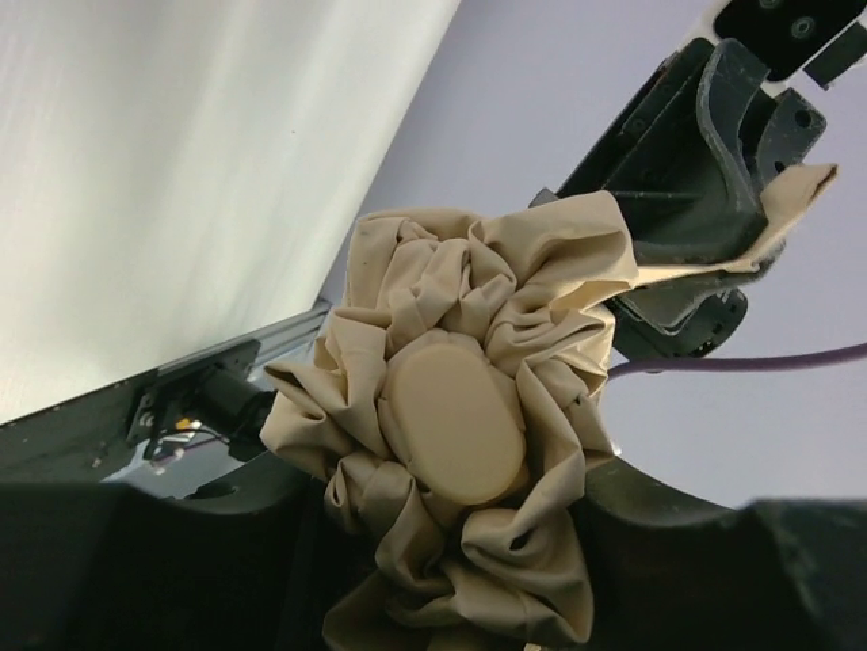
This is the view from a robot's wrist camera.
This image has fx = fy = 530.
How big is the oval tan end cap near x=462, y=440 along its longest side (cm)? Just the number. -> 2.6
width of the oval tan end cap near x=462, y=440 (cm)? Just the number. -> 1.8
